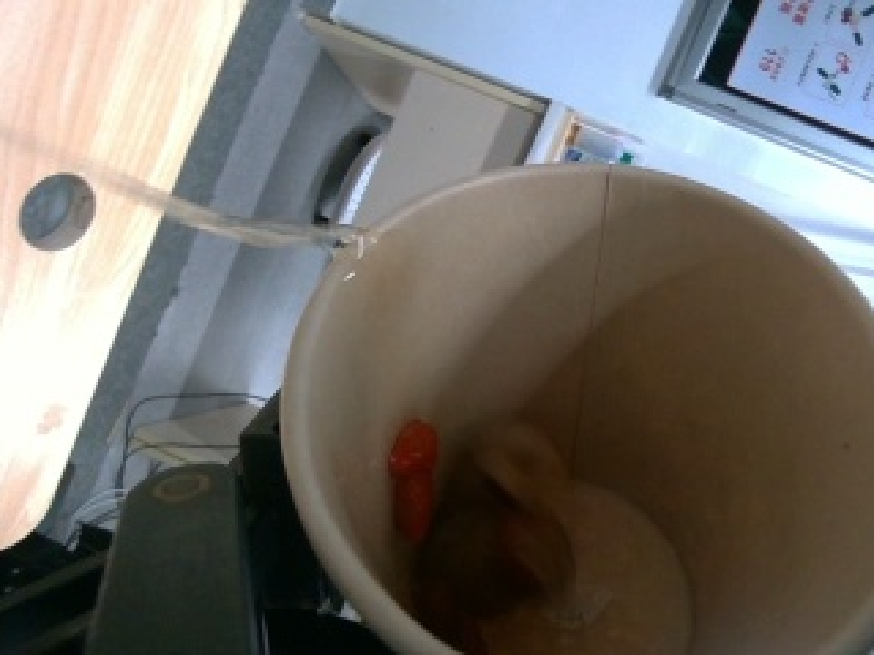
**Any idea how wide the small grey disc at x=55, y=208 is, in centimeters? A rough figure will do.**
4

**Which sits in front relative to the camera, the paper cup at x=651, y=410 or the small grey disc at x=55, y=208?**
paper cup

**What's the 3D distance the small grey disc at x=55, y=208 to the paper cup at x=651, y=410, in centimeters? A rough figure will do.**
39

